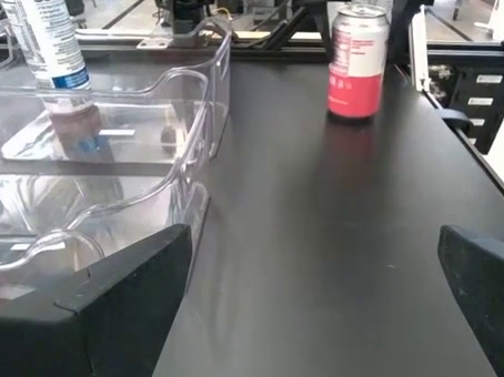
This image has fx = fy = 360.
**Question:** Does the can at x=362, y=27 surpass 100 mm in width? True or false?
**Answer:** False

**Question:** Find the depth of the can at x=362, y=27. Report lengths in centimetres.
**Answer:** 39.1

